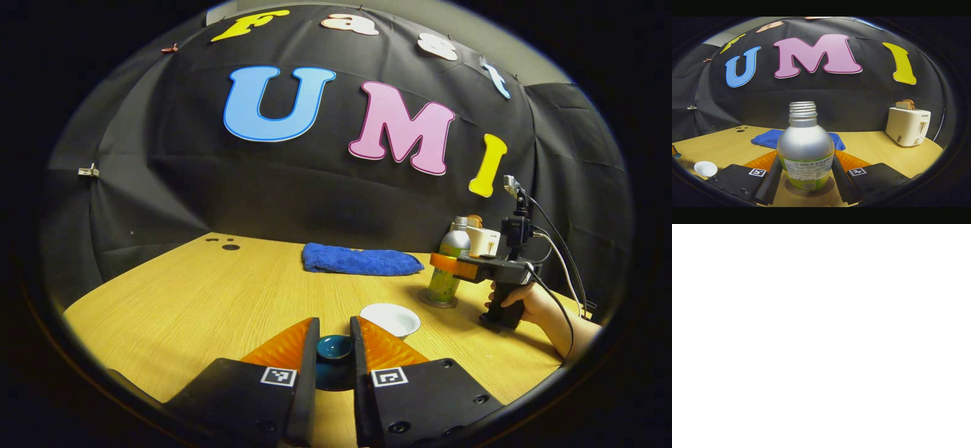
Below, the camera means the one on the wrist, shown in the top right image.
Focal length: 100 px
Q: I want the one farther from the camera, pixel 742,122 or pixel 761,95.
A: pixel 742,122
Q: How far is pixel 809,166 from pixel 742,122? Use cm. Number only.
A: 69.7
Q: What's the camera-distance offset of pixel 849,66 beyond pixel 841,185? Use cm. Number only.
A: 31.3
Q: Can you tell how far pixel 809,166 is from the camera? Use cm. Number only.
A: 8.8
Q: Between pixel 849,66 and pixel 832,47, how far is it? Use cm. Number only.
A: 11.7
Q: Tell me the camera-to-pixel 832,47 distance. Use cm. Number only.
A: 36.3
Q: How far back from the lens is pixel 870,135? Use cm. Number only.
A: 38.5
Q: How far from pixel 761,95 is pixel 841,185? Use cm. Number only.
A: 54.9
